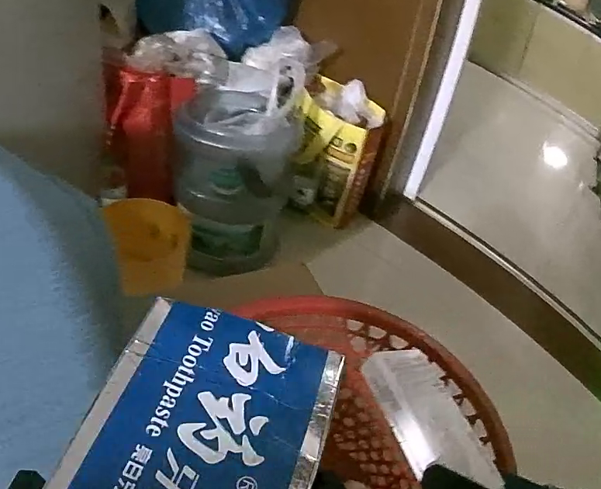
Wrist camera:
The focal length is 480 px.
Input: Camera-wise, the surface at [401, 84] or the surface at [43, 15], which is closer?
A. the surface at [401, 84]
B. the surface at [43, 15]
Output: B
Input: The surface at [452, 248] is how far from the camera?
A. 252.6 centimetres
B. 76.7 centimetres
C. 42.2 centimetres
D. 139.2 centimetres
Output: D
Input: Which is nearest the camera out of the surface at [230, 364] and the surface at [312, 311]?
A. the surface at [230, 364]
B. the surface at [312, 311]
Output: A
Input: The surface at [303, 241] vs the surface at [191, 410]: is the first one nearer the camera?
A. No
B. Yes
Output: A
Input: Give the 3D distance separating the surface at [452, 248] and the surface at [401, 84].
A. 11.3 centimetres
B. 51.2 centimetres
C. 5.3 centimetres
D. 24.0 centimetres
Output: B
Input: In three-dimensional space, how far apart are the surface at [191, 410] and the surface at [312, 311]?
A. 10.1 centimetres
B. 47.7 centimetres
C. 103.7 centimetres
D. 21.9 centimetres
Output: D
